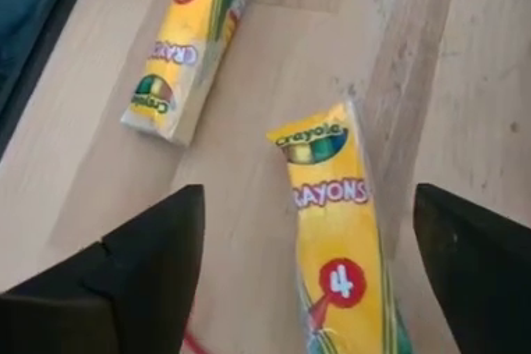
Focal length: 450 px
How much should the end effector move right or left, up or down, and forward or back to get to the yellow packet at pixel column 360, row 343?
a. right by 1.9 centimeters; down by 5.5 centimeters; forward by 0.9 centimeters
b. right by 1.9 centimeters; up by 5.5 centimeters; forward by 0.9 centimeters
a.
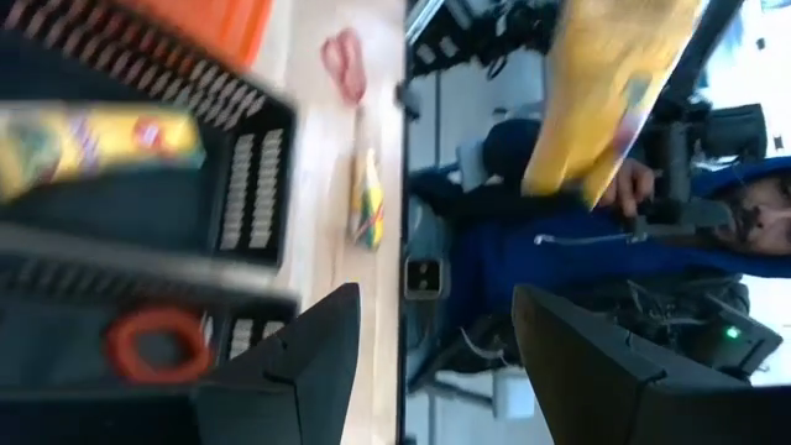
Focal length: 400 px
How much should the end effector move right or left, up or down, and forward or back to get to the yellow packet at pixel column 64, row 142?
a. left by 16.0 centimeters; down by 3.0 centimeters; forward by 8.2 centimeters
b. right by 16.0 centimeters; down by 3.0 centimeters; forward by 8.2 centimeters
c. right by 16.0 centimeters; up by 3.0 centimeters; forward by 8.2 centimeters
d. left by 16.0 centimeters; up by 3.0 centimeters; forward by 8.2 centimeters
d.
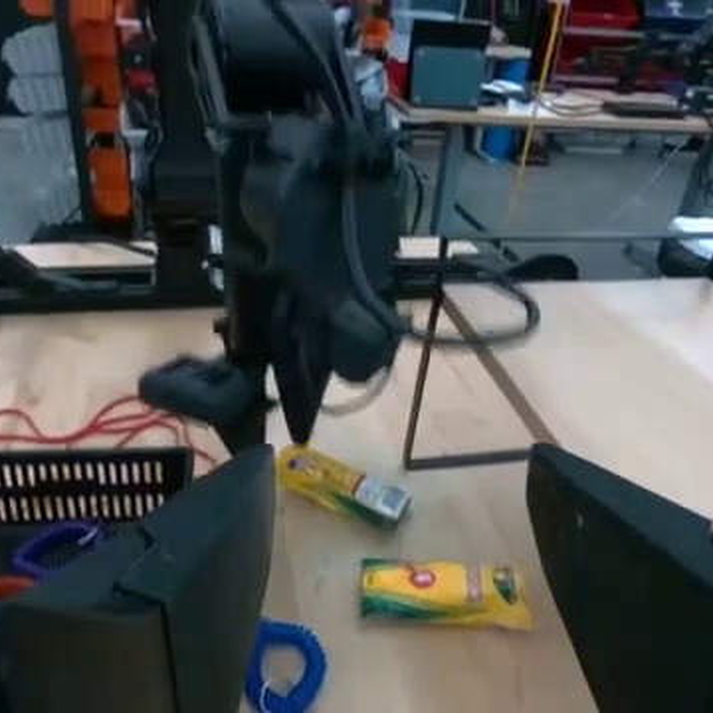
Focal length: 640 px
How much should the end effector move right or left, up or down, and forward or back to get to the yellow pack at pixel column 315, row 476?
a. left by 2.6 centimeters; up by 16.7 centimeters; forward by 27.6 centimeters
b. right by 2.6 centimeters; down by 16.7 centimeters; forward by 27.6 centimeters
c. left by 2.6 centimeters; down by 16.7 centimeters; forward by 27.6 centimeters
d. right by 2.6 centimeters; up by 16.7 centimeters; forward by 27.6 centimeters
c.
